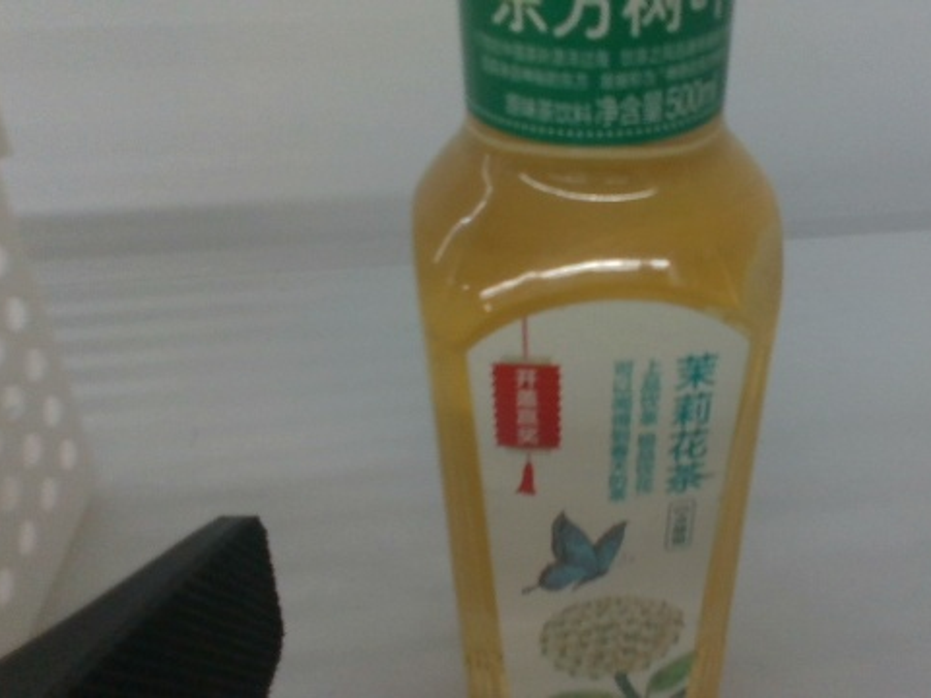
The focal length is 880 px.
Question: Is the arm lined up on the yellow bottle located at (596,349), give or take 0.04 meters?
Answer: Yes

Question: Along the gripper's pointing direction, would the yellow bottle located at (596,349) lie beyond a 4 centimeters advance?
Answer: No

